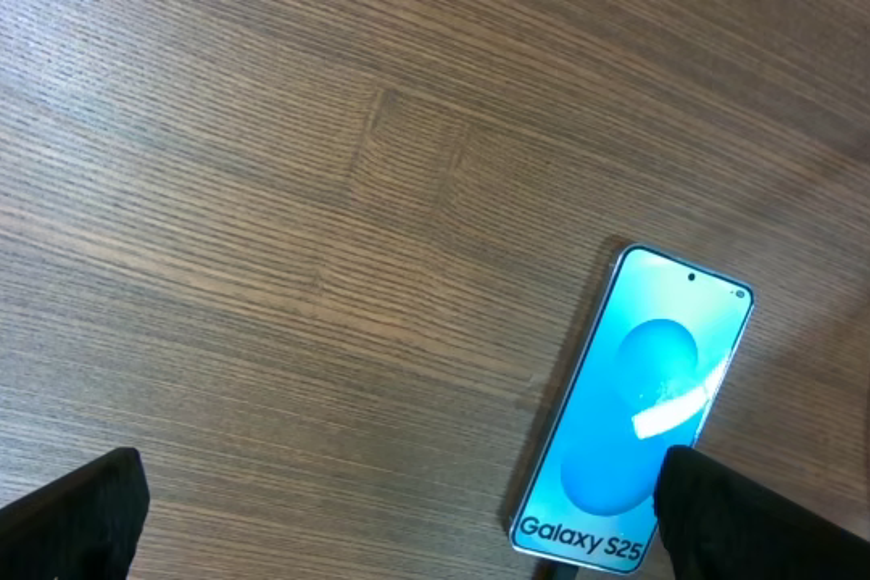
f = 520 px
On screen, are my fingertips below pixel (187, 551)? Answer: no
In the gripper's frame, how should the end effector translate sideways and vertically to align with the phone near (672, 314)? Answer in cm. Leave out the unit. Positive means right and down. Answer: (12.0, 3.9)
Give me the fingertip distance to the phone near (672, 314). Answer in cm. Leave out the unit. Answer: 18.4
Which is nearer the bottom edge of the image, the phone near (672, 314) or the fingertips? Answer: the fingertips
